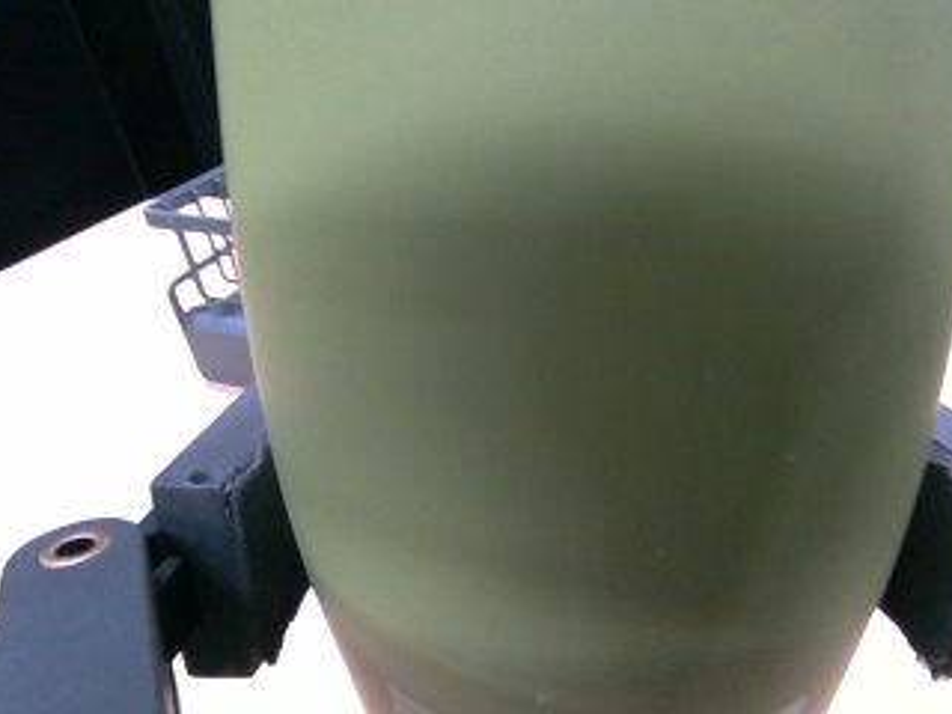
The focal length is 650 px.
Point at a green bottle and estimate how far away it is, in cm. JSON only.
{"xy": [605, 343], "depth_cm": 4.7}
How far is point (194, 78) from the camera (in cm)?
132.5
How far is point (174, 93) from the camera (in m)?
1.366
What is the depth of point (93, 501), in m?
0.302
